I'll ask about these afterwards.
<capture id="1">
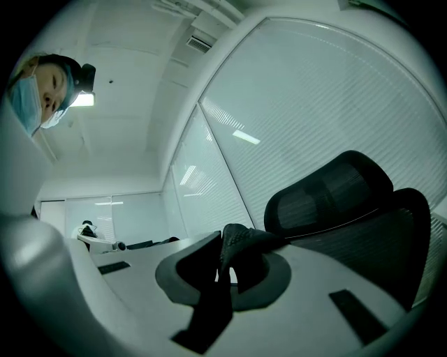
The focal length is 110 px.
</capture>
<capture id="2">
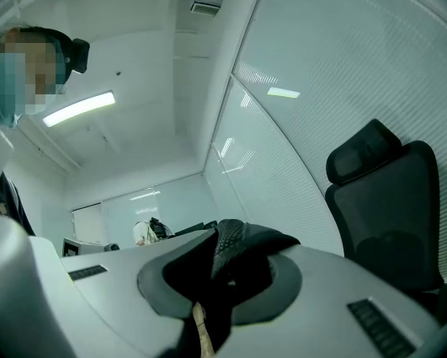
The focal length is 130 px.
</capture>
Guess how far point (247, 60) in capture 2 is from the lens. 0.91 m
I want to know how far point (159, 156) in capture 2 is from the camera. 3.30 m
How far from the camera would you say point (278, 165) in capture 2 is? 1.04 m
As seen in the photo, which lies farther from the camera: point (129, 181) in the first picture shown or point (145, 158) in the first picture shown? point (145, 158) in the first picture shown
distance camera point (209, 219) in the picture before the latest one 0.92 m
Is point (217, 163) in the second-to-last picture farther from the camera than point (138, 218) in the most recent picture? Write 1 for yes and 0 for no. 0
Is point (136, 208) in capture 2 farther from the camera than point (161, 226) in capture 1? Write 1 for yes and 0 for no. 1
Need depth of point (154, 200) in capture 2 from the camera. 2.83 m
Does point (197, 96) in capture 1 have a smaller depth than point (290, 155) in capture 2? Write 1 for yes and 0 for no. 0
